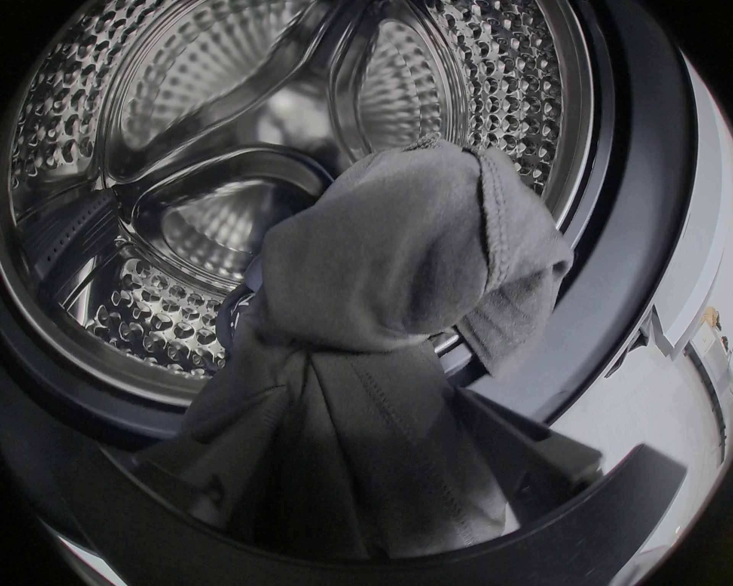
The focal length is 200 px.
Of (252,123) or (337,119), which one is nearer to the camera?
(252,123)

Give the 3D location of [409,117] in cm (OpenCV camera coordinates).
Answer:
(5.9, -23.8, 21.4)

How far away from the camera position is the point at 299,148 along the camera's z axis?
7.47 inches

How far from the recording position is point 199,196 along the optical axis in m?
0.183

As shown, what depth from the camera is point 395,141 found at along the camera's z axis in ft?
0.743

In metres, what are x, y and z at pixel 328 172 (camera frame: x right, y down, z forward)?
(-0.047, -0.146, 0.220)

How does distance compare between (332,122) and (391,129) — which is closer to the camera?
(332,122)

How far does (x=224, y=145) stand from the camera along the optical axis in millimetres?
157

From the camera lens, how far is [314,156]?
202 mm

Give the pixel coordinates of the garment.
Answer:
(381, 291)

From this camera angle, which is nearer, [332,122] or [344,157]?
[332,122]

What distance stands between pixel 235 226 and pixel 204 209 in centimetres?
4.7

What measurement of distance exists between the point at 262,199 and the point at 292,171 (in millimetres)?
53

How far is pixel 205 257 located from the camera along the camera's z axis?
0.236 metres

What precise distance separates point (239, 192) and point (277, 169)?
5.6 centimetres

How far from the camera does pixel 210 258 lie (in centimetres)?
24.2

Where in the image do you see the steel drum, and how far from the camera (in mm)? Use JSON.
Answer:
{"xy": [189, 229], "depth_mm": 202}

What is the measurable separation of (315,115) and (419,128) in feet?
0.490

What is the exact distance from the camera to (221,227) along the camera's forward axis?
0.223m
